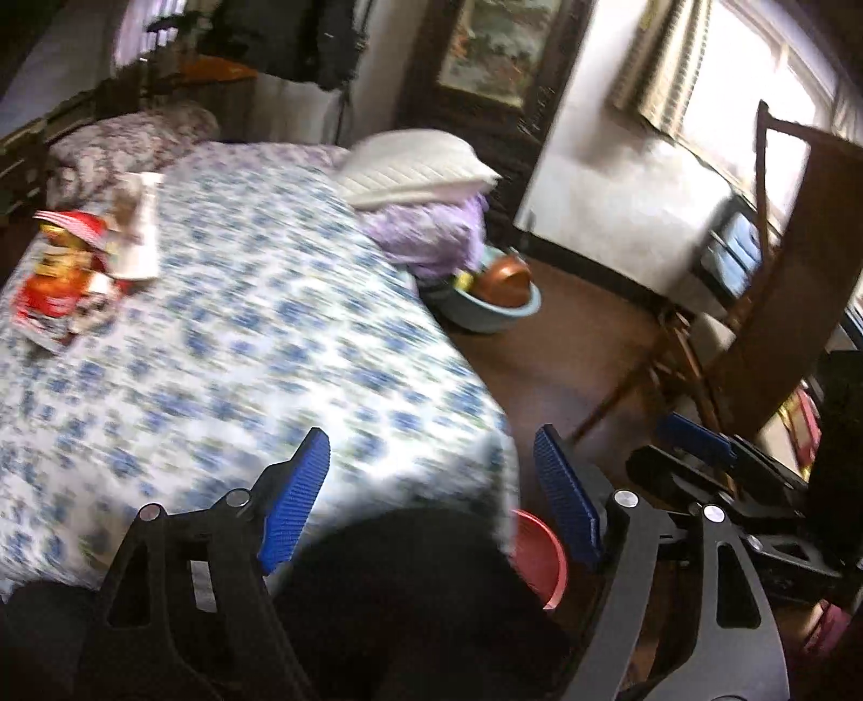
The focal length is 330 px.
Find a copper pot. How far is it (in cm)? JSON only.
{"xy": [505, 283], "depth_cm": 94.8}
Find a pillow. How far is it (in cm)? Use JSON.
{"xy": [409, 166], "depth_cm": 58.0}
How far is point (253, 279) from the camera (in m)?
0.231
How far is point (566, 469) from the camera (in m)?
0.087
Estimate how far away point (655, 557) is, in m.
0.048
